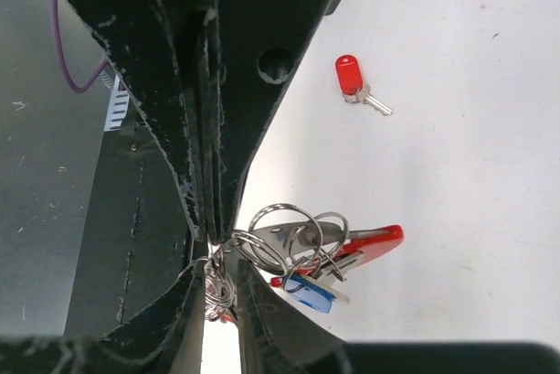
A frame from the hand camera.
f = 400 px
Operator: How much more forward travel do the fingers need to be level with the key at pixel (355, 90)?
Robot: ~10.6 inches.
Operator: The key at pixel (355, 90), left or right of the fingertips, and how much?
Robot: Right 5.2 inches.
